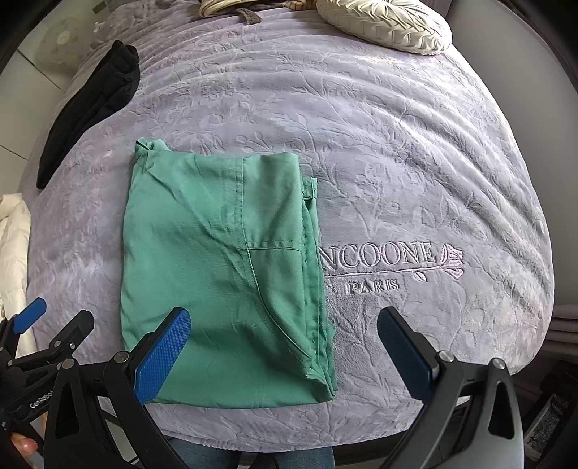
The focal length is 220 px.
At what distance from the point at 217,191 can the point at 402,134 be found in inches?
10.56

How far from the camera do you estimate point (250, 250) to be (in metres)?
0.21

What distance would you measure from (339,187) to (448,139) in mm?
224

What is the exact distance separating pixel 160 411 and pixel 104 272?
9.32 inches

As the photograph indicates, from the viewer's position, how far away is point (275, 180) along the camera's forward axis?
22.8cm

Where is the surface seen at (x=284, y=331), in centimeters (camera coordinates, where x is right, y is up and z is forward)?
(-0.1, -7.3, 17.9)

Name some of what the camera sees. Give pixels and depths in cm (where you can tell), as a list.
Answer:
- cream pleated cushion (386,25)
- lavender embossed blanket (397,152): 25.7 cm

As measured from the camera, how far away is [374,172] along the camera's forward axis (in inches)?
10.04

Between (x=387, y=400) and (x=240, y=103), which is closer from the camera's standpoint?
(x=387, y=400)

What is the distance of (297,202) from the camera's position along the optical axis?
216 millimetres

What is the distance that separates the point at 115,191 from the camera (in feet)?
0.95

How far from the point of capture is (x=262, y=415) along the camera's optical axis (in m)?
0.20

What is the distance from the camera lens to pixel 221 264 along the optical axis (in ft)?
0.70

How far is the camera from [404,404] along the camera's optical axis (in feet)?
0.61

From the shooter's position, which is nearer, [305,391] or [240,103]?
[305,391]

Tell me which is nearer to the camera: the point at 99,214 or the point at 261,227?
the point at 261,227

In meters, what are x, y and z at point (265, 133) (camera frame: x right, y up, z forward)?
(-0.028, 0.154, 0.273)

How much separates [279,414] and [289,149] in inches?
12.81
